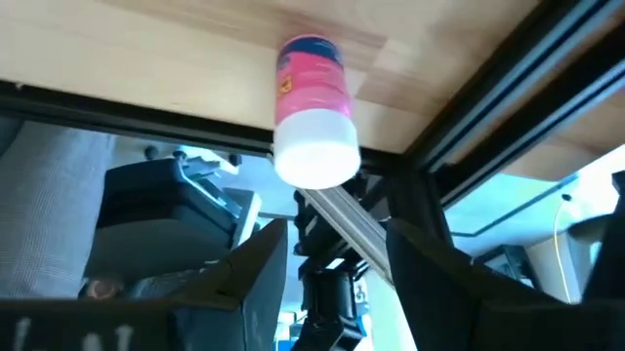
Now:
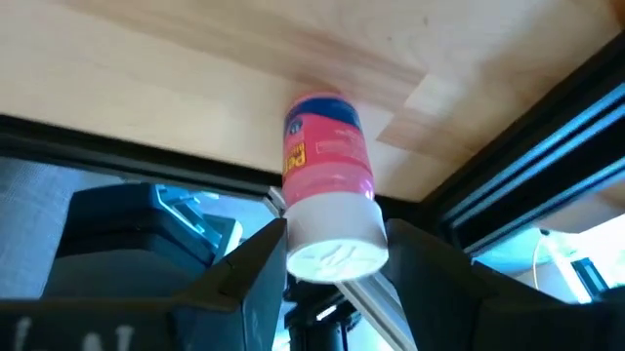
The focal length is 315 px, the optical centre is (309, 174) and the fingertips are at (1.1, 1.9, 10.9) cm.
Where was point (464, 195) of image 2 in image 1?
[436, 142]
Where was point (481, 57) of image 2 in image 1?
[432, 21]
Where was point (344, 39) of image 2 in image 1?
[317, 14]
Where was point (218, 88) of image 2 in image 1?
[220, 58]
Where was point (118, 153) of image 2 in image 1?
[137, 117]
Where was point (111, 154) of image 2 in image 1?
[131, 118]
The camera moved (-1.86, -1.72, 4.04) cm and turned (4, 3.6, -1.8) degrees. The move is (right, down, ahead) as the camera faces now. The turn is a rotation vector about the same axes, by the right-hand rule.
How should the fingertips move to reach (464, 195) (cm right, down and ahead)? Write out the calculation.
Same point in image 1: (436, 142)
Lens distortion: small
Corrected for the turn = (436, 142) rotated by (-4, -3.6, 1.8) degrees = (414, 168)
Shift in x = 414 - 464 = -50 px
Pixels from centre = 414 - 309 = 105 px
Depth = (focal length × move right - pixels from centre × move ahead) / shift = (315 × (-1.86) - 105 × 4.04) / (-50) = (-585.9 - 424.2) / (-50) = -1010.1 / (-50) = 20.2 cm
Right of the camera = (x - centre x) × depth / focal length = (464 - 309) × 20.2 / 315 = 9.9 cm
Down from the camera = (y - centre y) × depth / focal length = (195 - 174) × 20.2 / 315 = 1.3 cm
Offset = (right, down, depth) - fingertips = (9.9, 1.3, 20.2) - (1.1, 1.9, 10.9) = (8.8, -0.6, 9.3) cm
Would the fingertips close on that exact spot? no
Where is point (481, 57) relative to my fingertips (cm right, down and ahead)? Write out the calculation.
Same point in image 1: (432, 21)
Lens distortion: small
Corrected for the turn = (432, 21) rotated by (-4, -3.6, 1.8) degrees = (411, 54)
Shift in x = 411 - 481 = -70 px
Pixels from centre = 411 - 309 = 102 px
Depth = (focal length × move right - pixels from centre × move ahead) / shift = (315 × (-1.86) - 102 × 4.04) / (-70) = (-585.9 - 412.08) / (-70) = -997.98 / (-70) = 14.3 cm
Right of the camera = (x - centre x) × depth / focal length = (481 - 309) × 14.3 / 315 = 7.8 cm
Down from the camera = (y - centre y) × depth / focal length = (57 - 174) × 14.3 / 315 = -5.3 cm
Offset = (right, down, depth) - fingertips = (7.8, -5.3, 14.3) - (1.1, 1.9, 10.9) = (6.7, -7.2, 3.4) cm
Would the fingertips close on that exact spot? no
